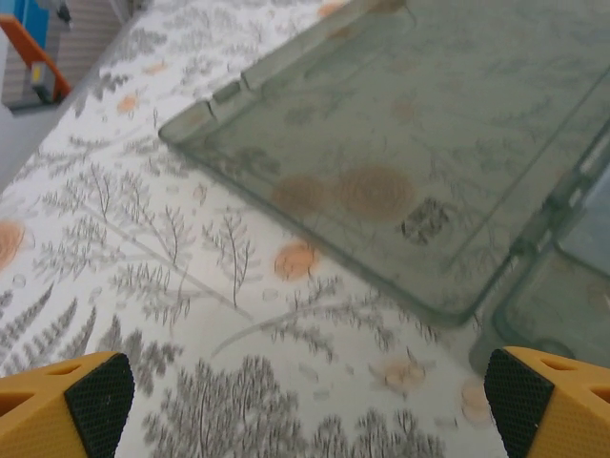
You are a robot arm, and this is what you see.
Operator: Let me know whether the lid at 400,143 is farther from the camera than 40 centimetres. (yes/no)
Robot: no
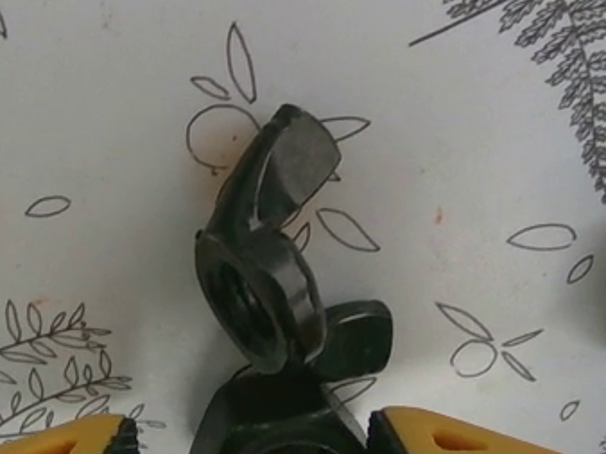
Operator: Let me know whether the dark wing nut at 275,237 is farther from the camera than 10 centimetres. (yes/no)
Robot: no
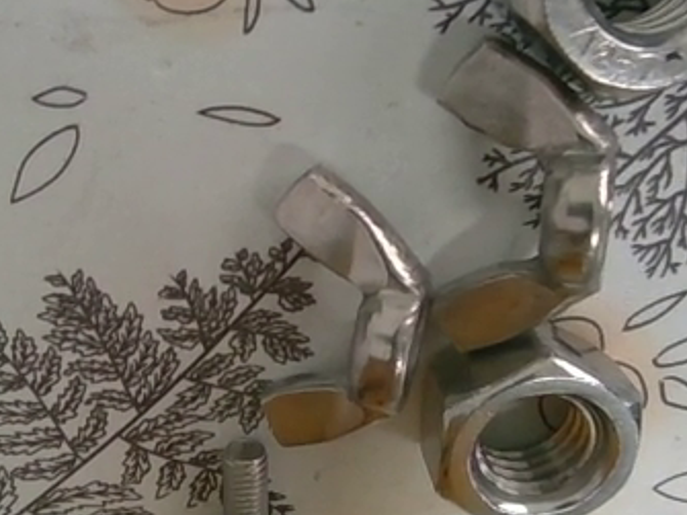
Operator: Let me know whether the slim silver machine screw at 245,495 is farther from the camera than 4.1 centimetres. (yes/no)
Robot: yes
